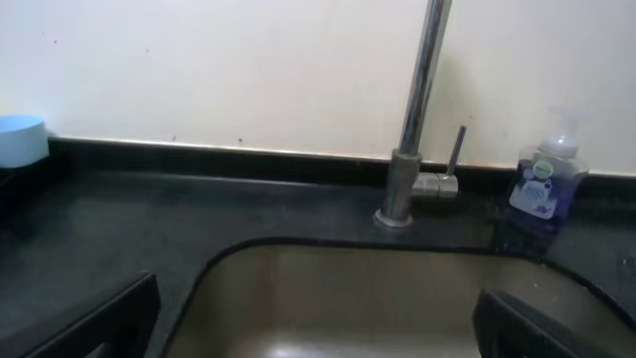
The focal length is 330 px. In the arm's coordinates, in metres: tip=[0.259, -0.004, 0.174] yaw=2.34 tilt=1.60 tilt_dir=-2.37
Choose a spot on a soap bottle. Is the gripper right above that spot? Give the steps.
Soap bottle: pixel (551, 174)
Going straight down, the gripper lands: below the image
Offset right in the image ≈ 0.304 m
Offset up in the image ≈ 0.317 m
Image right, in the arm's axes = (cos(yaw), sin(yaw)) = (cos(2.34), sin(2.34)) = (-0.696, 0.718)
Image up, in the arm's axes = (-sin(yaw), cos(yaw)) = (-0.718, -0.696)
Move = offset right · image right + offset up · image up = 0.304 · (-0.696, 0.718) + 0.317 · (-0.718, -0.696) = (-0.439, -0.002) m
Target = tip + move = (0.259, -0.004) + (-0.439, -0.002) = (-0.180, -0.006) m
Distance to move = √((-0.439)² + (-0.002)²) = 0.439 m
Lined up (within 0.02 m)? 0.439 ≥ 0.02, so no
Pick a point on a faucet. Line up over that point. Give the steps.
Faucet: pixel (409, 183)
Going straight down, the gripper lands: below the image
Offset right in the image ≈ 0.112 m
Offset up in the image ≈ 0.285 m
Image right, in the arm's axes = (cos(yaw), sin(yaw)) = (cos(2.34), sin(2.34)) = (-0.696, 0.718)
Image up, in the arm's axes = (-sin(yaw), cos(yaw)) = (-0.718, -0.696)
Move = offset right · image right + offset up · image up = 0.112 · (-0.696, 0.718) + 0.285 · (-0.718, -0.696) = (-0.283, -0.118) m
Target = tip + move = (0.259, -0.004) + (-0.283, -0.118) = (-0.024, -0.122) m
Distance to move = √((-0.283)² + (-0.118)²) = 0.307 m
Already lined up (within 0.02 m)? 0.307 ≥ 0.02, so no
